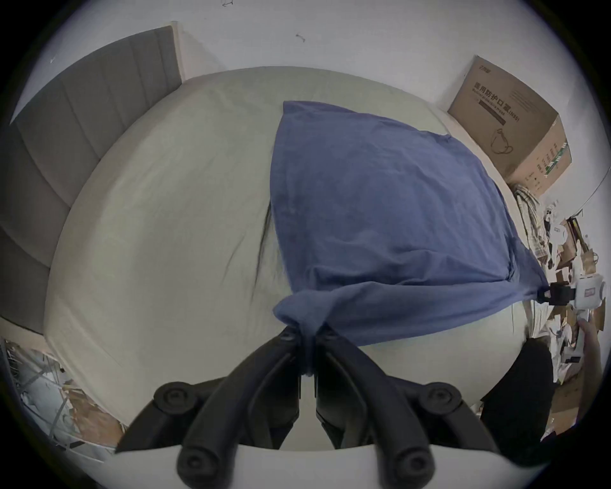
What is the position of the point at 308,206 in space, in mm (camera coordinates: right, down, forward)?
(3, -46, 212)

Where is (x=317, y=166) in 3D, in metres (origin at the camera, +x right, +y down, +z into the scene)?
(0.016, -0.114, 0.243)

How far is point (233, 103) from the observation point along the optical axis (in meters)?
0.331

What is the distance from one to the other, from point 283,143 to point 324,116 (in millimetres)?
149

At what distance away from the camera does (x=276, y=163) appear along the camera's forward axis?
23.9 cm

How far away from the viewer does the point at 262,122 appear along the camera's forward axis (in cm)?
29.0

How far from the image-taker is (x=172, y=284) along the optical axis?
0.515 ft

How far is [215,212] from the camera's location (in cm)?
19.7

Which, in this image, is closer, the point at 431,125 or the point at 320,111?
the point at 320,111

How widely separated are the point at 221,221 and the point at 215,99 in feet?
1.432

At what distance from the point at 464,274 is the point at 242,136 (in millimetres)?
414

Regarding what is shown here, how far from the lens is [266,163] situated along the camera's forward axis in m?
0.239

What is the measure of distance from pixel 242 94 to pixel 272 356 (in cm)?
57.5

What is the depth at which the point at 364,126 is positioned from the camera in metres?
0.323

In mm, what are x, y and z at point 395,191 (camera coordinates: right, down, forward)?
(131, -78, 236)

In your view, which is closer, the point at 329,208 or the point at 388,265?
the point at 388,265

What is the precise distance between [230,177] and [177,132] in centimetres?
23.0

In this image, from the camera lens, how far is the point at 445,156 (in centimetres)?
33.2

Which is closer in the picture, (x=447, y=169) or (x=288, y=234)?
(x=288, y=234)

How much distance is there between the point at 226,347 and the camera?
0.461 ft

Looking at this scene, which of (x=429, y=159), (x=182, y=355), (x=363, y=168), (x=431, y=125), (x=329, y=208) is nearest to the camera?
(x=182, y=355)

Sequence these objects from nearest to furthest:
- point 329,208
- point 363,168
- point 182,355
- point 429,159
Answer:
point 182,355
point 329,208
point 363,168
point 429,159

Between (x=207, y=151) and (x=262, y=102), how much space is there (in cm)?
21.4
